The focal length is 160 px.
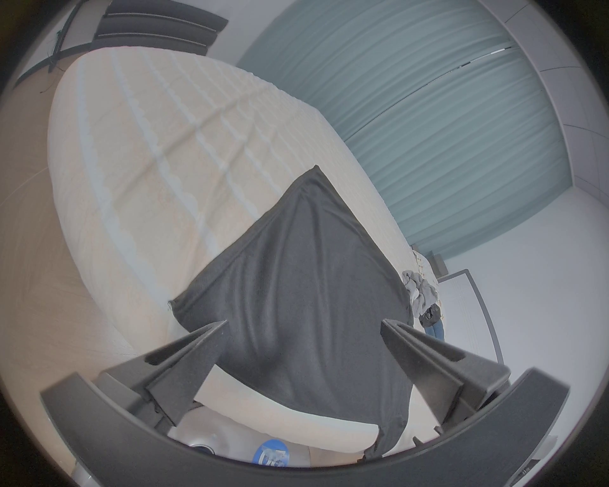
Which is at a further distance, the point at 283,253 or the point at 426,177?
the point at 426,177

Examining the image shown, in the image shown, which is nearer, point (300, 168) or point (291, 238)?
point (291, 238)

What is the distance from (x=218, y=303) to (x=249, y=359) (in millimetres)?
59

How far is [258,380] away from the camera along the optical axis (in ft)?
0.416

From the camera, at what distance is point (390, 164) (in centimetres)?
136.9

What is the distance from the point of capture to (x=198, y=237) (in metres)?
0.146

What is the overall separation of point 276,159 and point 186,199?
0.207m

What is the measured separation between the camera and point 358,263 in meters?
0.360

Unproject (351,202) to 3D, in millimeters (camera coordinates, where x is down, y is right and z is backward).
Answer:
(-139, 163, -530)

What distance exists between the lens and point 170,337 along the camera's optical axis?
9.8cm

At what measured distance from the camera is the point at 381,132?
4.097 feet

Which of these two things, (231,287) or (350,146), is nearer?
(231,287)

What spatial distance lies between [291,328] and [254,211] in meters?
0.155

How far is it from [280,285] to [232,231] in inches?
3.30

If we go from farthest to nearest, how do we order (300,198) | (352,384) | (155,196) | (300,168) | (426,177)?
(426,177) > (300,168) > (300,198) > (352,384) > (155,196)

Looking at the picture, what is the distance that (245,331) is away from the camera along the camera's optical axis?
136 mm

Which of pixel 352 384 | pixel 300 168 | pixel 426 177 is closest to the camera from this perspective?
pixel 352 384

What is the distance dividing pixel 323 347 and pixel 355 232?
0.304m

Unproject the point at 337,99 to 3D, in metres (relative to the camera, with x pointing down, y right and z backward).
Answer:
(-1.378, 0.331, -1.233)

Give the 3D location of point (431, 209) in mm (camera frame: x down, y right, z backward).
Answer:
(-363, 1322, -1413)

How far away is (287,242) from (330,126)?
118.7 cm

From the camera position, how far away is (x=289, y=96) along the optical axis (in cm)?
67.0

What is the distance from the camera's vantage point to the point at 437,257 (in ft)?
5.288
